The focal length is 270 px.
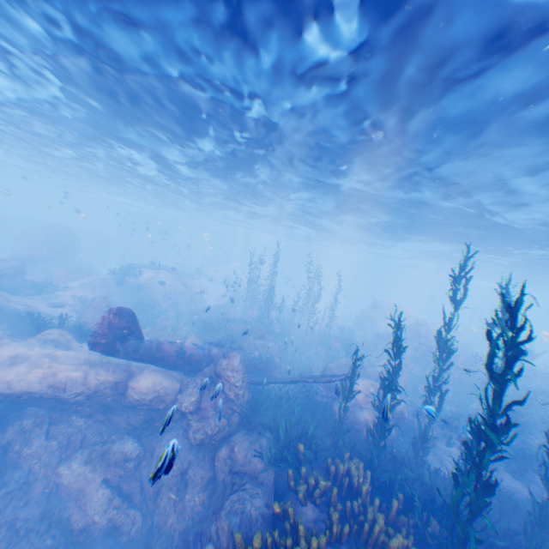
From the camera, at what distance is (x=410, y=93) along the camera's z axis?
8.70 meters

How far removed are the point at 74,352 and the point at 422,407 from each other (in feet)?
44.5

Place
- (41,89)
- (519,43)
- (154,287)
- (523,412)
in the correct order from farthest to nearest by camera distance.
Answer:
(154,287), (523,412), (41,89), (519,43)

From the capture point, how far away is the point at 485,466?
17.3ft

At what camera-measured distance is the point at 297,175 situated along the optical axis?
18.2 m

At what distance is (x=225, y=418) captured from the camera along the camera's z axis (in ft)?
35.9

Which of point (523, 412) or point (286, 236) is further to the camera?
point (286, 236)

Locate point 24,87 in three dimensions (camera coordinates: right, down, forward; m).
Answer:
(-12.92, -9.64, 14.19)

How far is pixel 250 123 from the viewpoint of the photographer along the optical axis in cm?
1280

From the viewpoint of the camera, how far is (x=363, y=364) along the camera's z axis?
17125 millimetres

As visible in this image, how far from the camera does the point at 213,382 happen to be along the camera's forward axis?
12305 mm

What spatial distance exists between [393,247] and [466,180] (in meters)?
25.7

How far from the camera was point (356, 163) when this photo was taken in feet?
47.6

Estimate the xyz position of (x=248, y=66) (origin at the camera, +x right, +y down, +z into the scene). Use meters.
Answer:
(-0.86, -6.87, 9.06)

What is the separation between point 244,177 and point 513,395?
75.0ft

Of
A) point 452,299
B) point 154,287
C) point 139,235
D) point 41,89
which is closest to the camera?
point 452,299

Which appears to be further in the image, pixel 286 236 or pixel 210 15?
pixel 286 236

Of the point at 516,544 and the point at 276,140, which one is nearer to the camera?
the point at 516,544

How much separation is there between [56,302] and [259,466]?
19.3 m

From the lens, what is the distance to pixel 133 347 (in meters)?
11.2

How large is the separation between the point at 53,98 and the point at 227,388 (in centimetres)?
1753

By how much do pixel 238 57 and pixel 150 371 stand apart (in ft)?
40.1

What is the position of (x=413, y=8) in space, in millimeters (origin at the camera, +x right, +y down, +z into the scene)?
(3100, -5924, 6105)
